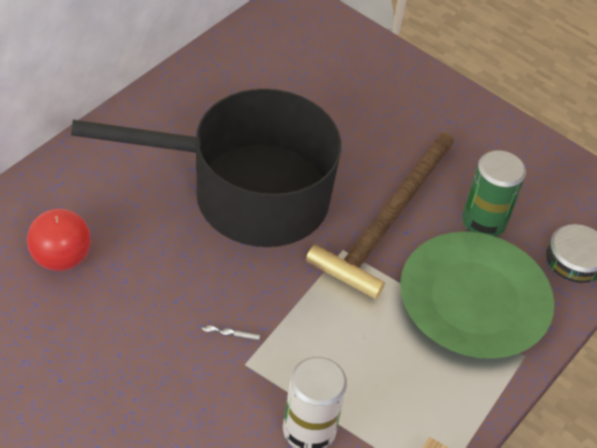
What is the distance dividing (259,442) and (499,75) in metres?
1.70

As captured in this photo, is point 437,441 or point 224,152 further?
point 224,152

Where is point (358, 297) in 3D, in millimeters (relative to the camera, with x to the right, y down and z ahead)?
(82, 100, 1566)

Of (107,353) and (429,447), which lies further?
(107,353)

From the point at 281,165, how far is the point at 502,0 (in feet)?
5.15

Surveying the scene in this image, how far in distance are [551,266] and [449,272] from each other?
14.8 cm

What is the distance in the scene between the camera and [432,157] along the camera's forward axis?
170.9 cm

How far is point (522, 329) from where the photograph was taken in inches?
60.77

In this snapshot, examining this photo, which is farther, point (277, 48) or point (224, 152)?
point (277, 48)

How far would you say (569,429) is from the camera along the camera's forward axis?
2.26 metres

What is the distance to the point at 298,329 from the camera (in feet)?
5.00

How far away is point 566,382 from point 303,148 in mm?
927

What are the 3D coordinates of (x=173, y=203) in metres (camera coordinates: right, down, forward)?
(-0.179, -0.029, 1.641)

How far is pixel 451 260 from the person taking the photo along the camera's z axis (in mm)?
1612

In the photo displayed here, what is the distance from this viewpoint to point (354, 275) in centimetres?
155.8

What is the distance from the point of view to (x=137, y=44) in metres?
1.74

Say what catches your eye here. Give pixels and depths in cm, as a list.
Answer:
- hammer [380, 226]: 161.6 cm
- pot [256, 160]: 170.3 cm

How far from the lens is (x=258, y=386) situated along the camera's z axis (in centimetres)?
146.4
